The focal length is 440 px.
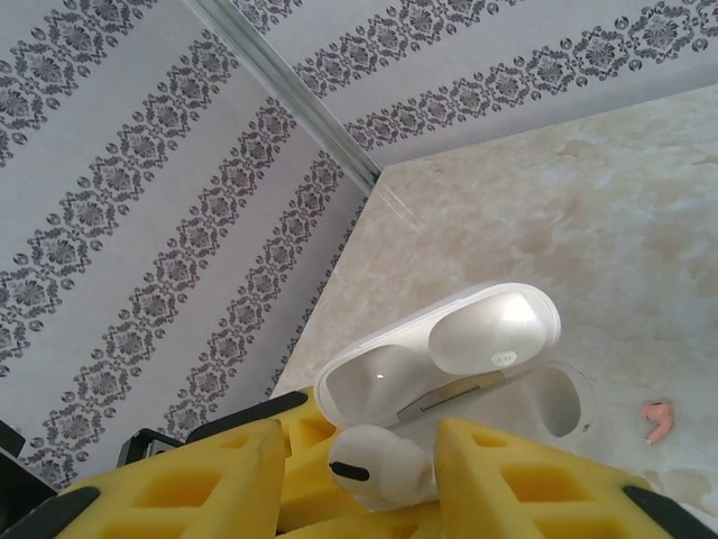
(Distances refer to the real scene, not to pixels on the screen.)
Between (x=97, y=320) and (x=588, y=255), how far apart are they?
0.602 metres

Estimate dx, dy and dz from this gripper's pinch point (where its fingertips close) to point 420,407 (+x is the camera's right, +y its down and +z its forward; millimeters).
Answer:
(14, -3, 13)

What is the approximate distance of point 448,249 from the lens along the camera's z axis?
0.601 meters

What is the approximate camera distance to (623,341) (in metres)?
0.388

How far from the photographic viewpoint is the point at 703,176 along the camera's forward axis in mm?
424

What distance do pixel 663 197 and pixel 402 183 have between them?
0.411 metres

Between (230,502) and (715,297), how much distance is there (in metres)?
0.434

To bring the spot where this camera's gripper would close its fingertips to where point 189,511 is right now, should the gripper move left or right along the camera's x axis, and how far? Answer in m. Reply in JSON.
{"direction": "left", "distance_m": 0.023}

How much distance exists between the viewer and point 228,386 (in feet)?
2.295

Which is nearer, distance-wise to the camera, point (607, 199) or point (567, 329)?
point (567, 329)

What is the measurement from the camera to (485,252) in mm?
555

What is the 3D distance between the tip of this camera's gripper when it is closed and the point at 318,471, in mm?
28

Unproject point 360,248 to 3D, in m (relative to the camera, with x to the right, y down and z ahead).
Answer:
(0.002, -0.043, 0.741)

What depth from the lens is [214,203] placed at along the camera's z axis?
27.07 inches

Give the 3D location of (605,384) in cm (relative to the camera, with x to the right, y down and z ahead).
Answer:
(21.3, 9.5, 37.8)

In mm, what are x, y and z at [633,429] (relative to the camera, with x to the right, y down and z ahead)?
(217, 123, 346)

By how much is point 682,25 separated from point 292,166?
56.7 centimetres

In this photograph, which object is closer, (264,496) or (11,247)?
(264,496)

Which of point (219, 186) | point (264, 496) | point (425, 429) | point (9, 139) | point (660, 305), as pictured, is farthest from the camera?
point (219, 186)

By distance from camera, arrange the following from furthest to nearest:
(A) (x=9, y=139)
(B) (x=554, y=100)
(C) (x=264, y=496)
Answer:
(B) (x=554, y=100), (A) (x=9, y=139), (C) (x=264, y=496)

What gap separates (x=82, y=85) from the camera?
0.563 meters

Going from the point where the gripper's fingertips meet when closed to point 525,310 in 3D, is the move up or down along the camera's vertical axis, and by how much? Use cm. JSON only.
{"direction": "up", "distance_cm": 2.7}

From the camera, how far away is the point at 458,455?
7.7 cm

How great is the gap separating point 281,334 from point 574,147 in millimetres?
530

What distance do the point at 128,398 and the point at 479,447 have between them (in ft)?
2.102

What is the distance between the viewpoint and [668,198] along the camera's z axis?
0.436 m
